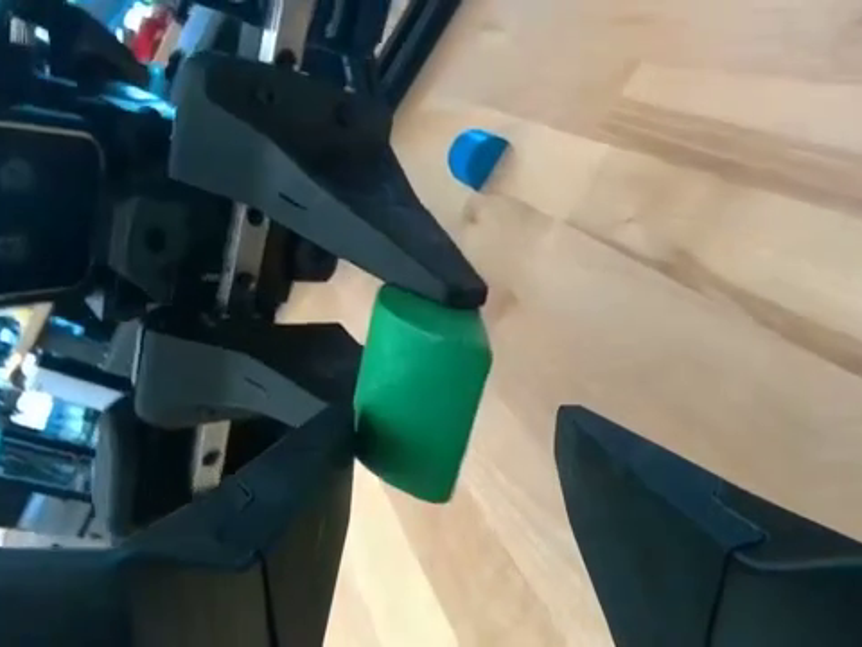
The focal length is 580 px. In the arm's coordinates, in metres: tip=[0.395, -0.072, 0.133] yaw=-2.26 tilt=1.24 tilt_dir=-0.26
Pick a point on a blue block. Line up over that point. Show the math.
Blue block: at (476, 146)
Where the gripper would land: (796, 572)
Offset right in the image: about -0.074 m
Offset up in the image: about 0.279 m
Image right, in the arm's axes = (cos(yaw), sin(yaw)) = (cos(-2.26), sin(-2.26)) = (-0.636, -0.772)
Image up, in the arm's axes = (-sin(yaw), cos(yaw)) = (0.772, -0.636)
Move = offset right * image right + offset up * image up = -0.074 * (-0.636, -0.772) + 0.279 * (0.772, -0.636) = (0.262, -0.120) m
New position = tip + move = (0.395, -0.072) + (0.262, -0.120) = (0.657, -0.192) m
Length of the move = sqrt(0.262^2 + (-0.120)^2) = 0.288 m
Lined up already (within 0.02 m)? 0.288 >= 0.02, so no
